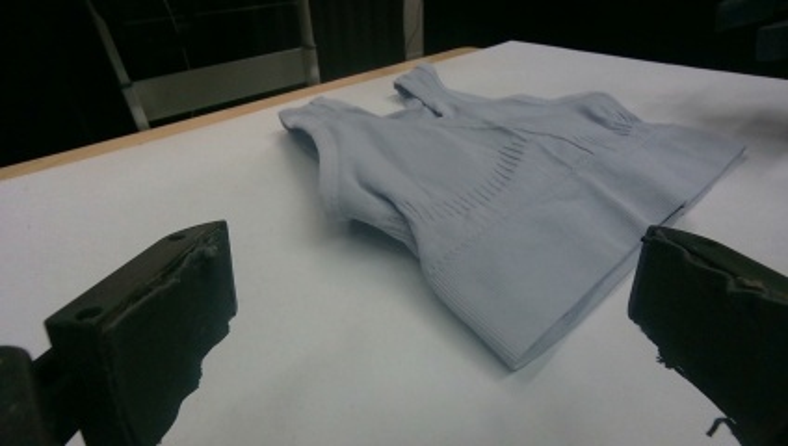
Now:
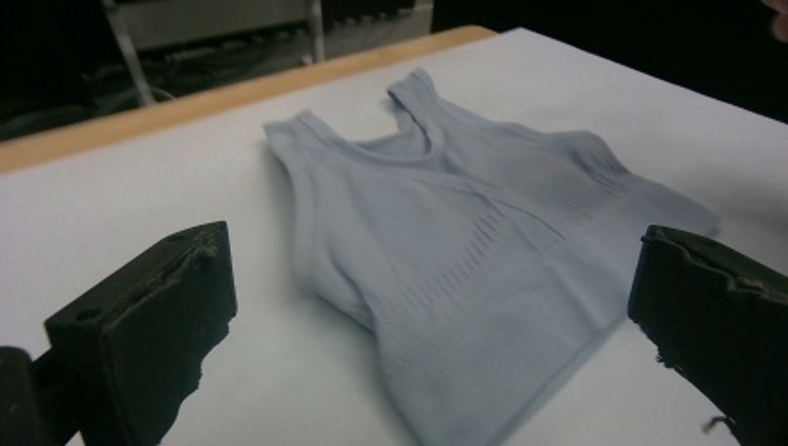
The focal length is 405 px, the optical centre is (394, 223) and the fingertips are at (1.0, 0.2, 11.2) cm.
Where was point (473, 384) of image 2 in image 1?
[526, 275]
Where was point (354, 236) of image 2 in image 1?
[379, 165]
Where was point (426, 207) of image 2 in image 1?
[448, 142]
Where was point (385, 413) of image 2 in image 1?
[435, 320]
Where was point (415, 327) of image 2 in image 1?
[455, 230]
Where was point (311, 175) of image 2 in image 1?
[331, 128]
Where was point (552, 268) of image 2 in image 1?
[586, 179]
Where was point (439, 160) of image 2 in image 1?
[453, 118]
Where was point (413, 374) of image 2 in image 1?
[459, 269]
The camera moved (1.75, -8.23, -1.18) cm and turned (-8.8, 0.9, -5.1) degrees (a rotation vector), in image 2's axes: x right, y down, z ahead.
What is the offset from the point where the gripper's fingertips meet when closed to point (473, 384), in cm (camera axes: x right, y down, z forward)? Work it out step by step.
In image 1: (526, 275)
Lens distortion: small
Corrected for the turn = (526, 275) rotated by (8.8, -0.9, 5.1) degrees = (515, 224)
Parallax in y = 224 − 384 = -160 px
Pixels from centre = 224 − 223 = 1 px
Depth = (focal length × move down − pixels from centre × move ahead) ÷ parallax = (405 × (-8.23) − 1 × (-1.18)) ÷ (-160) = (-3333.15 − (-1.18)) ÷ (-160) = -3331.97 ÷ (-160) = 20.8 cm
Right of the camera = (x − centre x) × depth ÷ focal length = (473 − 394) × 20.8 ÷ 405 = 4.1 cm
Down from the camera = (y − centre y) × depth ÷ focal length = (384 − 223) × 20.8 ÷ 405 = 8.3 cm
From the fingertips = (right, down, depth) − fingertips = (4.1, 8.3, 20.8) − (1.0, 0.2, 11.2) = (3.1, 8.1, 9.6) cm
If I closed now, would that point be between the fingertips? no
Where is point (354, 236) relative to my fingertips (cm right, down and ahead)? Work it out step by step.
In image 1: (379, 165)
Lens distortion: small
Corrected for the turn = (379, 165) rotated by (8.8, -0.9, 5.1) degrees = (380, 98)
Parallax in y = 98 − 236 = -138 px
Pixels from centre = 98 − 223 = -125 px
Depth = (focal length × move down − pixels from centre × move ahead) ÷ parallax = (405 × (-8.23) − (-125) × (-1.18)) ÷ (-138) = (-3333.15 − 147.5) ÷ (-138) = -3480.65 ÷ (-138) = 25.2 cm
Right of the camera = (x − centre x) × depth ÷ focal length = (354 − 394) × 25.2 ÷ 405 = -2.5 cm
Down from the camera = (y − centre y) × depth ÷ focal length = (236 − 223) × 25.2 ÷ 405 = 0.8 cm
From the fingertips = (right, down, depth) − fingertips = (-2.5, 0.8, 25.2) − (1.0, 0.2, 11.2) = (-3.5, 0.6, 14.0) cm
If I closed now, would that point be between the fingertips? no
